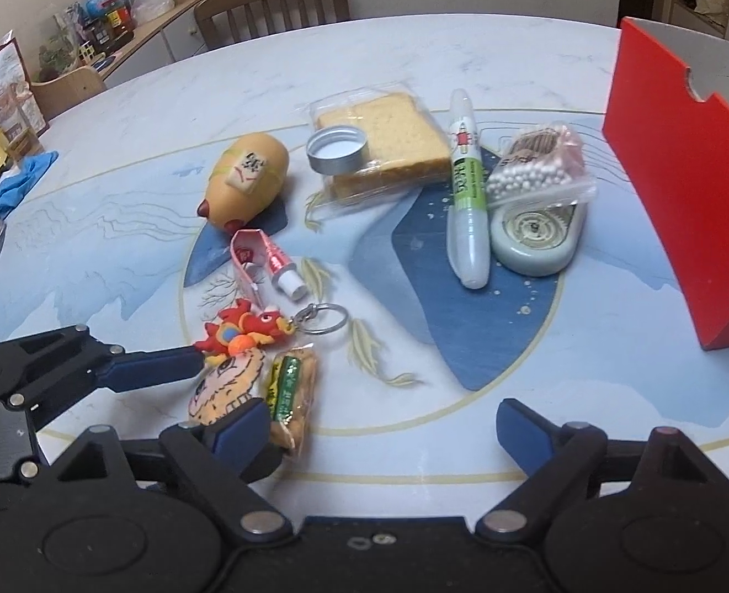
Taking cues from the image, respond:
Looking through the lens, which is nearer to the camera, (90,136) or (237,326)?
(237,326)

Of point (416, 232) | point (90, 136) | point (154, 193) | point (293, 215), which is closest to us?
point (416, 232)

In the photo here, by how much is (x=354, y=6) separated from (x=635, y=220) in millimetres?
1136

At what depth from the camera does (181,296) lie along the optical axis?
25.3 centimetres

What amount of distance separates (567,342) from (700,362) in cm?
8.3

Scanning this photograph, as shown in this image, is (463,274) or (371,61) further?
(371,61)

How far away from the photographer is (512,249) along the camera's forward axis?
0.687 feet

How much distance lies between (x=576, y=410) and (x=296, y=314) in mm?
153

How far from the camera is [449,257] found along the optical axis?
9.12 inches

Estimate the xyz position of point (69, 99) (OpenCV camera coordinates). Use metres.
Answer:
(-0.612, -0.408, 0.612)

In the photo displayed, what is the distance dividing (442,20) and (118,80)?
0.653m

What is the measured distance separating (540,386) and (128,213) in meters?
0.352

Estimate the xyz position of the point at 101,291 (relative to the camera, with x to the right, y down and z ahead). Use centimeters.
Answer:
(-20.7, -0.6, 27.5)

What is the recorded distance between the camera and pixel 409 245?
0.795 feet

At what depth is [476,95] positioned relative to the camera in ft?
1.090

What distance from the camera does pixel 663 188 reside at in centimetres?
20.1

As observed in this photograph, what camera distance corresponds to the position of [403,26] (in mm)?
467

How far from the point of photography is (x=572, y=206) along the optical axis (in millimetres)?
221

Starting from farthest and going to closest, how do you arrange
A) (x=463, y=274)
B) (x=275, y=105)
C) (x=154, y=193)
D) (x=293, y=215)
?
(x=275, y=105)
(x=154, y=193)
(x=293, y=215)
(x=463, y=274)

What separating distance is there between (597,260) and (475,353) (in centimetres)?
9.7

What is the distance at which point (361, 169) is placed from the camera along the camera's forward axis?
252 millimetres

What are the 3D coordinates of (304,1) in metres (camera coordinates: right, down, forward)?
(-0.182, -0.837, 0.942)

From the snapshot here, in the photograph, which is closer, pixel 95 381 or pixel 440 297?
pixel 95 381
